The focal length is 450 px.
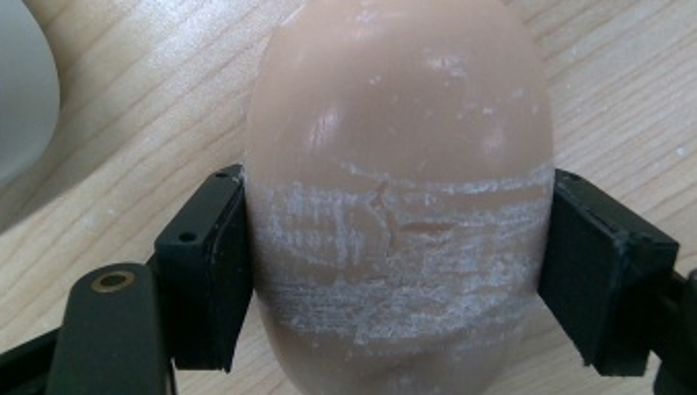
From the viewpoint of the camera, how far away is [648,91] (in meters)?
0.090

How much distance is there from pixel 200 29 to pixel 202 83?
0.010 meters

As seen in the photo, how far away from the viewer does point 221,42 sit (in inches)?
3.42

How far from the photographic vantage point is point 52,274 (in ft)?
0.349

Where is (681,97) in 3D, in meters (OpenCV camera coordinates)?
(0.068, -0.020, 0.090)

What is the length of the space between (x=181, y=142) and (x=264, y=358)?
5.8cm

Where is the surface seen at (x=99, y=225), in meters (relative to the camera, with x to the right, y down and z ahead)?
(-0.057, 0.006, 0.101)

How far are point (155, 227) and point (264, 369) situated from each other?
0.046 m

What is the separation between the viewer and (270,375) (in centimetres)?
11.6

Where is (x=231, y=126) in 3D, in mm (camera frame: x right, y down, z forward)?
(-25, -15, 93)

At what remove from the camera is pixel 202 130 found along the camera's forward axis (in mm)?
93

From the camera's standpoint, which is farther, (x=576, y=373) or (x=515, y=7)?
(x=576, y=373)

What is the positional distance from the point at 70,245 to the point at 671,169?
0.446ft

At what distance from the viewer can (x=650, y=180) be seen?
0.316ft

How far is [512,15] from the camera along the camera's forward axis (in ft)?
0.272

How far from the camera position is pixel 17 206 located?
100 mm

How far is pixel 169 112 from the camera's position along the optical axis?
3.62 inches

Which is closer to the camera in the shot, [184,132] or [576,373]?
[184,132]

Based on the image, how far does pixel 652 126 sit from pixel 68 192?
0.127 metres
